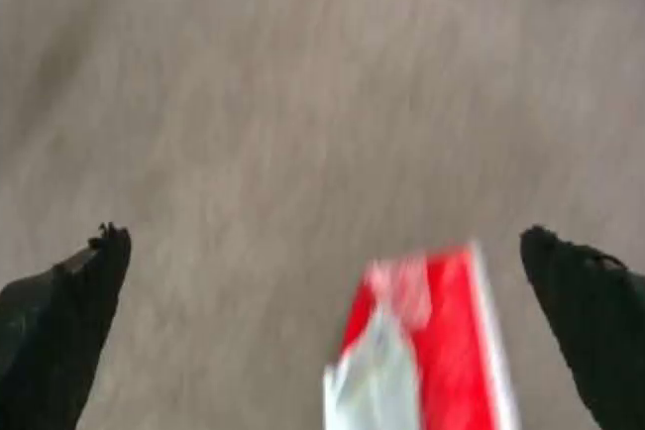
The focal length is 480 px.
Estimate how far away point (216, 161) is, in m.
0.330
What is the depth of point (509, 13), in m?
0.311
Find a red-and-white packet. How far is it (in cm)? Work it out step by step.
Pixel: (418, 390)
Edges: (325, 402), (514, 402)
Size in pixels = 514 − 325 = 189 px
True size ≈ 9.1 cm
Distance = focal length × true size ÷ size in pixels = 480 × 9.1 ÷ 189 = 23.1 cm
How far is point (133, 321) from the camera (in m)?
0.305
